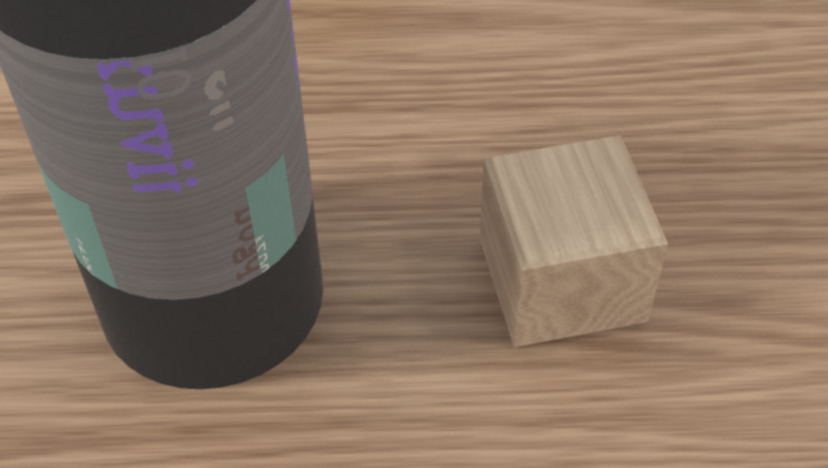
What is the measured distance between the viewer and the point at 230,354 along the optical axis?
29.7 cm

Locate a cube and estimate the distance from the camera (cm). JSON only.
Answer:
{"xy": [569, 240], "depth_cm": 28.9}

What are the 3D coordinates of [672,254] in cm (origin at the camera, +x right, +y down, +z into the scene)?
(7.1, 0.6, 33.2)

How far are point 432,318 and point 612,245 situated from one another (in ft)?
0.185

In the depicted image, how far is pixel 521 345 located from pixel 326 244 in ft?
0.205

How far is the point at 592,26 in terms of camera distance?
388 mm

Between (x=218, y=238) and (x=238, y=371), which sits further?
(x=238, y=371)

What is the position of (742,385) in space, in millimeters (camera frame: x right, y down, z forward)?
(83, 38, 306)

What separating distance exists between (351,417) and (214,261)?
0.196ft

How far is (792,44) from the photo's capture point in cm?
38.2

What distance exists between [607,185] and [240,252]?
0.306 ft

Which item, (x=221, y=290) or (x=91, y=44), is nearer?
(x=91, y=44)

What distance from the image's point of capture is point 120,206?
0.819ft

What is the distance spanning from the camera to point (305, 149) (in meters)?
0.278

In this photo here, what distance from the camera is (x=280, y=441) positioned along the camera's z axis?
11.72 inches

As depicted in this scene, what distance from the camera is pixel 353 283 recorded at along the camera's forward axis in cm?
32.7

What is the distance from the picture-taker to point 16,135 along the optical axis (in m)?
0.362

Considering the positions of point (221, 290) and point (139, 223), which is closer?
point (139, 223)
